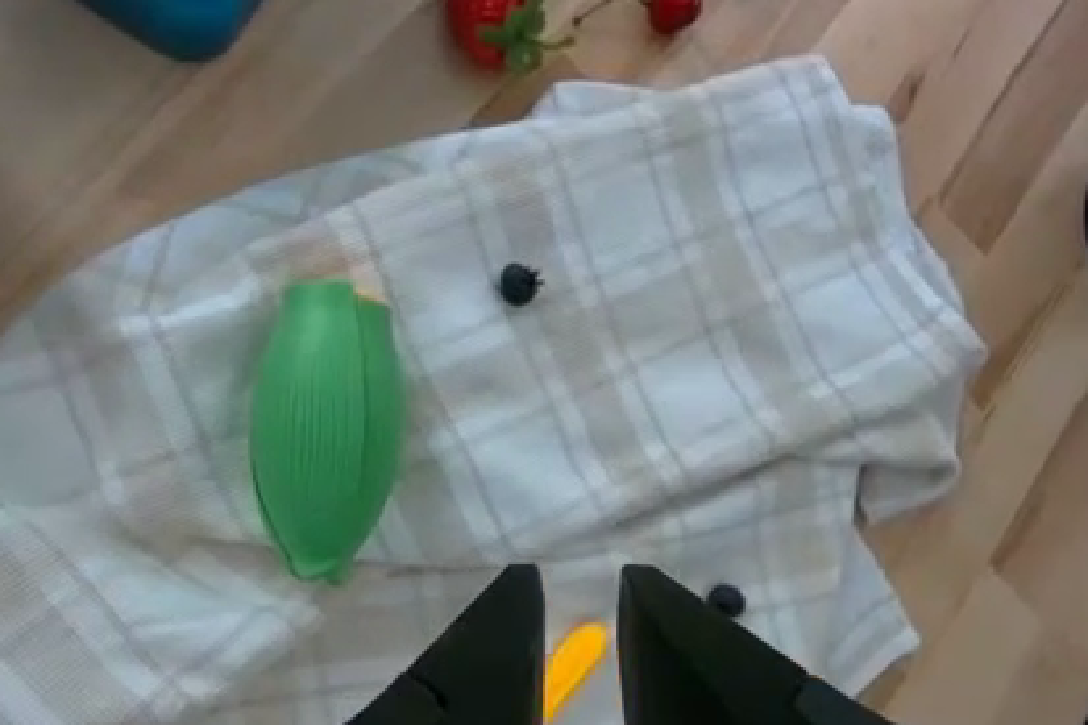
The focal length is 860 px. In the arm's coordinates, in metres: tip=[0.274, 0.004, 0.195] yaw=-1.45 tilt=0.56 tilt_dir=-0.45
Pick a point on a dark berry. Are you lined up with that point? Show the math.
Dark berry: at (520, 280)
Going straight down, the gripper lands at: (365, 577)
Error right in the image ≈ 0.050 m
Error up in the image ≈ 0.105 m
Image right, in the arm's axes = (cos(yaw), sin(yaw)) = (cos(-1.45), sin(-1.45)) = (0.121, -0.993)
Image up, in the arm's axes = (-sin(yaw), cos(yaw)) = (0.993, 0.121)
Move = error right × image right + error up × image up = 0.050 × (0.121, -0.993) + 0.105 × (0.993, 0.121) = (0.110, -0.037) m
Target = tip + move = (0.274, 0.004) + (0.110, -0.037) = (0.384, -0.033) m
Distance to move = √(0.110² + (-0.037)²) = 0.116 m
Lined up (within 0.02 m)? 0.116 ≥ 0.02, so no
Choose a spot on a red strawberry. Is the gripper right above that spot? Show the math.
Red strawberry: at (496, 22)
Going straight down, the gripper lands at: (365, 577)
Error right in the image ≈ 0.043 m
Error up in the image ≈ 0.205 m
Image right, in the arm's axes = (cos(yaw), sin(yaw)) = (cos(-1.45), sin(-1.45)) = (0.121, -0.993)
Image up, in the arm's axes = (-sin(yaw), cos(yaw)) = (0.993, 0.121)
Move = error right × image right + error up × image up = 0.043 × (0.121, -0.993) + 0.205 × (0.993, 0.121) = (0.209, -0.018) m
Target = tip + move = (0.274, 0.004) + (0.209, -0.018) = (0.483, -0.014) m
Distance to move = √(0.209² + (-0.018)²) = 0.210 m
Lined up (within 0.02 m)? 0.210 ≥ 0.02, so no
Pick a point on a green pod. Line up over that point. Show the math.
Green pod: at (327, 431)
Going straight down, the gripper lands at: (365, 577)
Error right in the image ≈ -0.019 m
Error up in the image ≈ 0.044 m
Image right, in the arm's axes = (cos(yaw), sin(yaw)) = (cos(-1.45), sin(-1.45)) = (0.121, -0.993)
Image up, in the arm's axes = (-sin(yaw), cos(yaw)) = (0.993, 0.121)
Move = error right × image right + error up × image up = -0.019 × (0.121, -0.993) + 0.044 × (0.993, 0.121) = (0.041, 0.024) m
Target = tip + move = (0.274, 0.004) + (0.041, 0.024) = (0.315, 0.028) m
Distance to move = √(0.041² + 0.024²) = 0.048 m
Lined up before moving (within 0.02 m)? 0.048 ≥ 0.02, so no
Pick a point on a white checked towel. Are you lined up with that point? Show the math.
White checked towel: at (673, 417)
Going straight down, the gripper lands at: (365, 577)
Error right in the image ≈ 0.118 m
Error up in the image ≈ 0.061 m
Image right, in the arm's axes = (cos(yaw), sin(yaw)) = (cos(-1.45), sin(-1.45)) = (0.121, -0.993)
Image up, in the arm's axes = (-sin(yaw), cos(yaw)) = (0.993, 0.121)
Move = error right × image right + error up × image up = 0.118 × (0.121, -0.993) + 0.061 × (0.993, 0.121) = (0.075, -0.110) m
Target = tip + move = (0.274, 0.004) + (0.075, -0.110) = (0.349, -0.106) m
Distance to move = √(0.075² + (-0.110)²) = 0.133 m
Lined up (within 0.02 m)? 0.133 ≥ 0.02, so no
